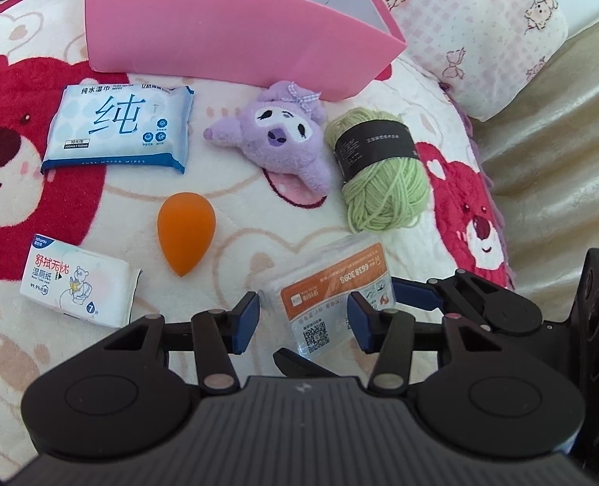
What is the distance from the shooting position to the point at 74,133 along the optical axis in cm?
15.5

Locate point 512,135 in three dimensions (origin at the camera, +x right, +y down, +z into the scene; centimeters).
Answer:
(59.5, -29.2, 59.8)

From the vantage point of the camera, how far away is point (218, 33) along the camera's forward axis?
0.18m

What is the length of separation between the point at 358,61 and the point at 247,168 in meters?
0.15

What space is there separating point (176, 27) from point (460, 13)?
45.9 cm

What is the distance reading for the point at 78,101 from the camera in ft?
0.53

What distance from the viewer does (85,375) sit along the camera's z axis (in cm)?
5.3

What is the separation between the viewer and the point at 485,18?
306mm

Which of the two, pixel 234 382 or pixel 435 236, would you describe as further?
pixel 435 236

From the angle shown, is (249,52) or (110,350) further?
(249,52)

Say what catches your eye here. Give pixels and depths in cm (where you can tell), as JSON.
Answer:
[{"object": "purple plush", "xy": [284, 143], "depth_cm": 21.8}, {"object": "clear plastic floss box", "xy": [330, 294]}, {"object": "orange sponge egg", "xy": [185, 232], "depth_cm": 17.3}, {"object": "pillow", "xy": [492, 51], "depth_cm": 36.6}]

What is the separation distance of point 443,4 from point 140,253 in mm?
542

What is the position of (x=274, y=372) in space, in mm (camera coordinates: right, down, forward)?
(-18, 93, 191)

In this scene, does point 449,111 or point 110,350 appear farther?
point 449,111

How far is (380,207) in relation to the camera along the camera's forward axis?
0.729 ft

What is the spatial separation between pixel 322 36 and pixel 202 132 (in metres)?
0.13

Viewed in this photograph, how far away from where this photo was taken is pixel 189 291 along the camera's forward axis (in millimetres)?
185

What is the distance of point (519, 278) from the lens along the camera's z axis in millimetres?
542
